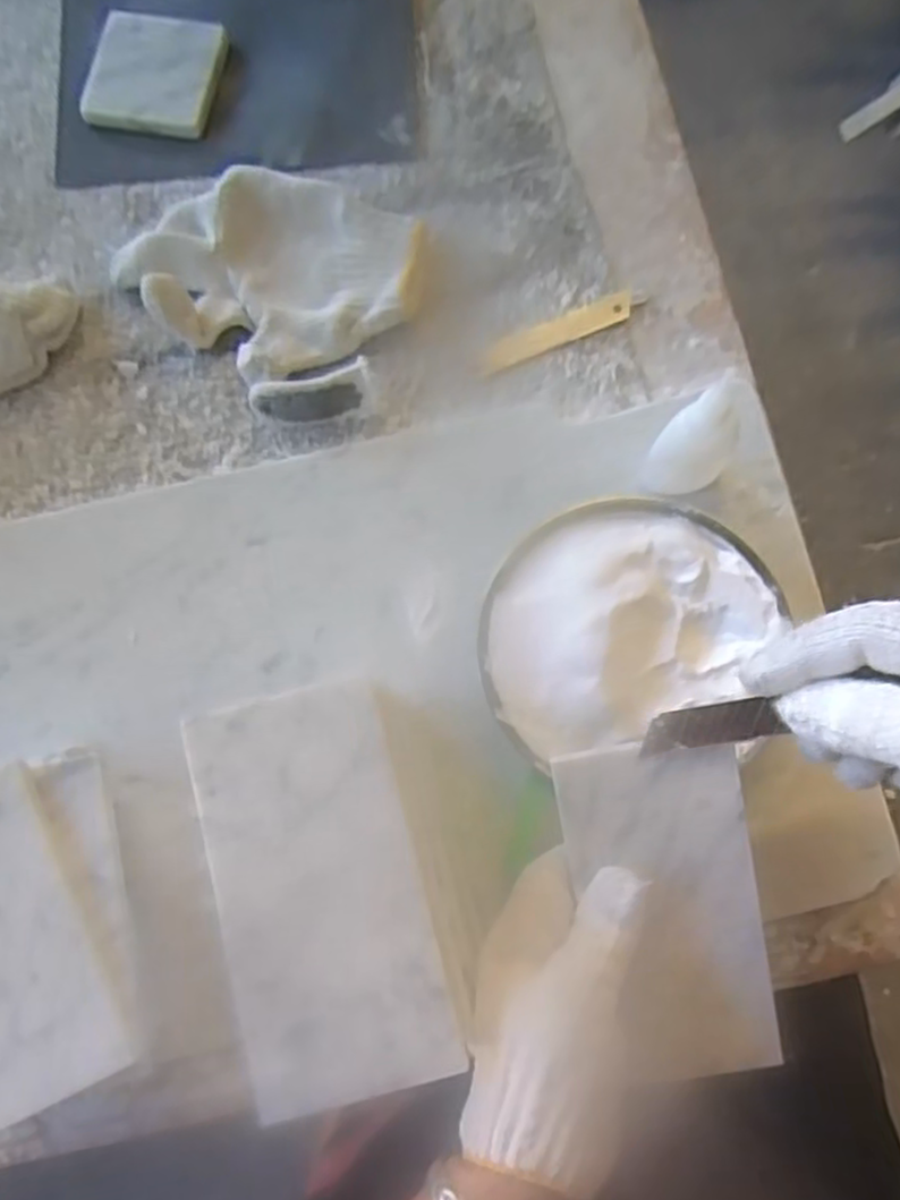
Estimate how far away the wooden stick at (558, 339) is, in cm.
45.9
